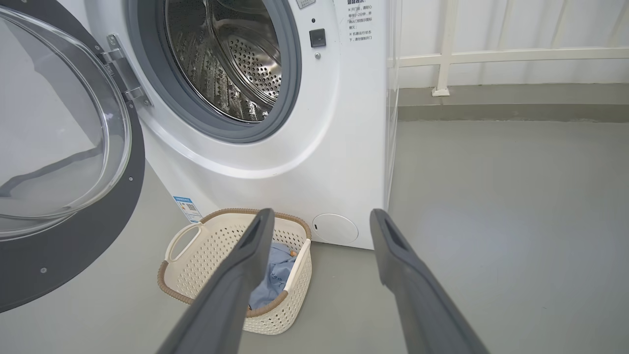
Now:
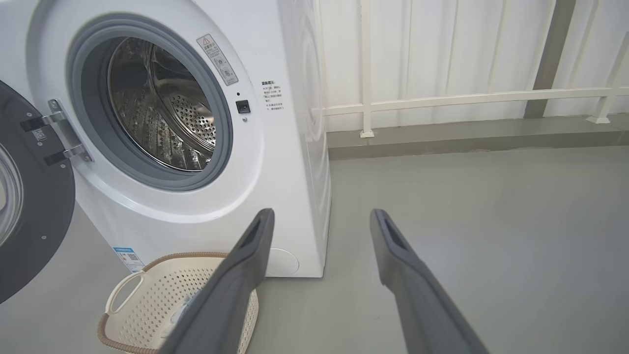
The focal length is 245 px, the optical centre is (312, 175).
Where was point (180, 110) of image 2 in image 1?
[238, 56]
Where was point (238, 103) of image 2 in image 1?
[311, 33]
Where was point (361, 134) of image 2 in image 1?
[434, 92]
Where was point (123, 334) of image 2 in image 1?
[180, 282]
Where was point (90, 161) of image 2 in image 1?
[150, 106]
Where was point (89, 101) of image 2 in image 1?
[146, 37]
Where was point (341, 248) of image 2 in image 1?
[405, 220]
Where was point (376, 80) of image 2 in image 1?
[460, 25]
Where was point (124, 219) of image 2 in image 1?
[184, 168]
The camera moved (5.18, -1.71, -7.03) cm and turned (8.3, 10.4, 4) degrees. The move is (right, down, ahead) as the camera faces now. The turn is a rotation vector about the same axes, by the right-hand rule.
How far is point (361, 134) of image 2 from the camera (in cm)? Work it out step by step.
In image 1: (434, 92)
Lens distortion: small
With the camera's turn undone = (434, 92) rotated by (-8.3, -10.4, -4) degrees = (375, 128)
Disparity in x = 375 - 361 = 14 px
Pixels from centre = 375 - 312 = 63 px
Depth = (focal length * move right - pixels from centre * move ahead) / disparity = (245 * 5.18 - 63 * (-7.03)) / 14 = (1269.1 - (-442.89)) / 14 = 1711.99 / 14 = 122.3 cm
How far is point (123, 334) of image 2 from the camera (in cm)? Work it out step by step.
In image 1: (180, 282)
Lens distortion: too large to triangulate
Depth by eye: about 47.3 cm
